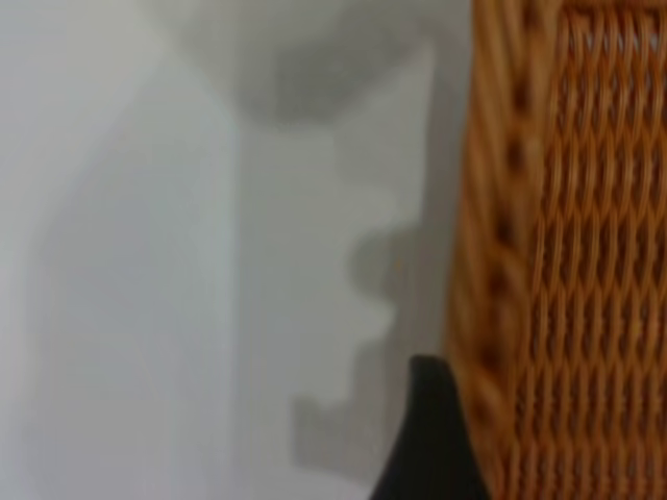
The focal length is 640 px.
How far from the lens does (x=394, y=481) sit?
0.086 m

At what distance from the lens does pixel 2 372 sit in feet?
0.863

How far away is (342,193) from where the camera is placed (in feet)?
0.790

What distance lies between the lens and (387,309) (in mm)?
241

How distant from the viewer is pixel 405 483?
84 millimetres
